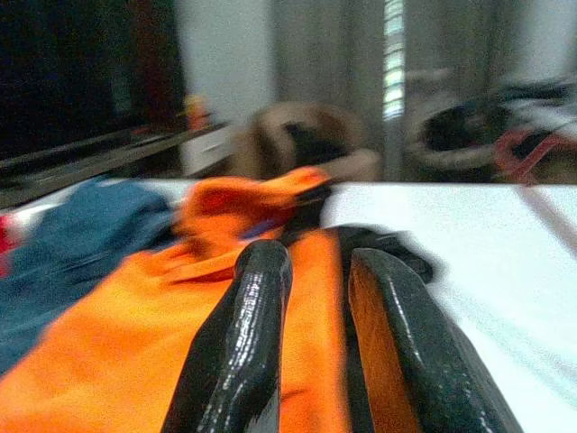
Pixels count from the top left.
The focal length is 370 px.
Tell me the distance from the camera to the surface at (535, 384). 286 millimetres
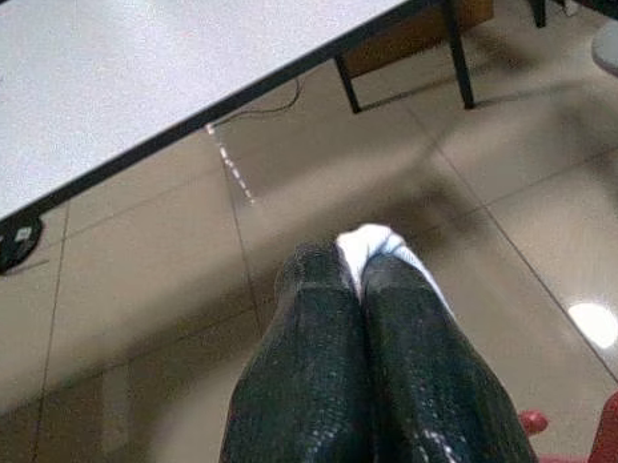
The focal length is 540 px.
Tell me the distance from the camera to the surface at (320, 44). 442 millimetres
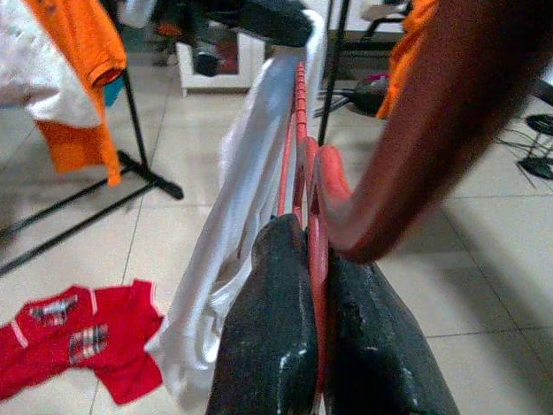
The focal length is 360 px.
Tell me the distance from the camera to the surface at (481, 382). 823 millimetres
